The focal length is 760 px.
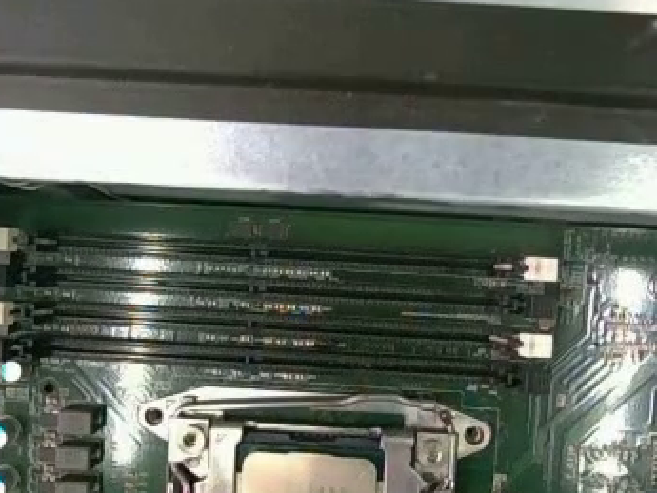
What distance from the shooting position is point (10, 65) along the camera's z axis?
0.07m

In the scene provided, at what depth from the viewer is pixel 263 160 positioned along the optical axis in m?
0.07

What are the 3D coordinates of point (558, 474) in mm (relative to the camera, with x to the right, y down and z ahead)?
(69, 68, 220)

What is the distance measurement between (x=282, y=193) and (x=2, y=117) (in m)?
0.03

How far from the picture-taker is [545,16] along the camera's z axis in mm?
72

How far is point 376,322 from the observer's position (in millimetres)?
220

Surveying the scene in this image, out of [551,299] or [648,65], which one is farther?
[551,299]

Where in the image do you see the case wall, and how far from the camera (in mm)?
(305, 170), 73 mm

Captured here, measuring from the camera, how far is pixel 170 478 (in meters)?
0.22

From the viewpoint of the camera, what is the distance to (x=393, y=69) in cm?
7.3

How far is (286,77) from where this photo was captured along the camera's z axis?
73mm

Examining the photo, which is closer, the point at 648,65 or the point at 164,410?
the point at 648,65

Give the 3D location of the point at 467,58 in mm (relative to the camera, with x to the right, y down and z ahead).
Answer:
(13, -18, 73)

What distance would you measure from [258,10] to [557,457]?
0.18 metres

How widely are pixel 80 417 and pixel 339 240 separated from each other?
0.09 m

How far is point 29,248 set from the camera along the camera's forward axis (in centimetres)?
21.8

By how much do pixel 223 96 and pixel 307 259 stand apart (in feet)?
0.49
